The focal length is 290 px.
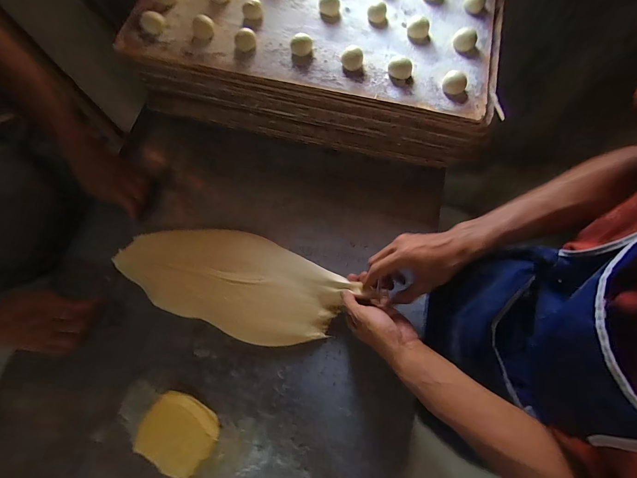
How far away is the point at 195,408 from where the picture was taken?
1.406ft

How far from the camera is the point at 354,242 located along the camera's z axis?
51.7 cm

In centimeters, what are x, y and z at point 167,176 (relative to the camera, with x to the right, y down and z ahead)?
(-28.4, -11.8, 54.3)

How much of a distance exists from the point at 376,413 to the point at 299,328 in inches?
6.56

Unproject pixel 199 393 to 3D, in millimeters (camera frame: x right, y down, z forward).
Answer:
(-180, 234, 437)

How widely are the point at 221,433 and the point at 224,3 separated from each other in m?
0.70

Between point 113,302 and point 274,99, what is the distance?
0.44m

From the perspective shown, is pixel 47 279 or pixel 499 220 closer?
pixel 499 220

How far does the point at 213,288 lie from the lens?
0.46 meters

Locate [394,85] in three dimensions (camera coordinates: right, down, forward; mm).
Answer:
(116, -235, 442)

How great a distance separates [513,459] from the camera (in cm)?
29.9

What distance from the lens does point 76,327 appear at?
44.0 centimetres

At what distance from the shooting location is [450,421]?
1.067 feet

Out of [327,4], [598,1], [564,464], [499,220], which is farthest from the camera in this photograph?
[598,1]

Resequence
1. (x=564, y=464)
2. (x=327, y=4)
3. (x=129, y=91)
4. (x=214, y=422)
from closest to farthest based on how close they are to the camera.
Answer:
(x=564, y=464), (x=214, y=422), (x=327, y=4), (x=129, y=91)

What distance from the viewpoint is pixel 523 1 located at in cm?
63.6

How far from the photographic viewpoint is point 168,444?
417mm

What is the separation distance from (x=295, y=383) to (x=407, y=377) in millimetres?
179

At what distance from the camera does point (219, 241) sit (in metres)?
0.49

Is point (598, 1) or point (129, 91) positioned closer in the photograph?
point (598, 1)

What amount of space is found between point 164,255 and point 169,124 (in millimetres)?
316

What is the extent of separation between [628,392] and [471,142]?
15.43 inches

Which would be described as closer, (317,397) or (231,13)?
(317,397)
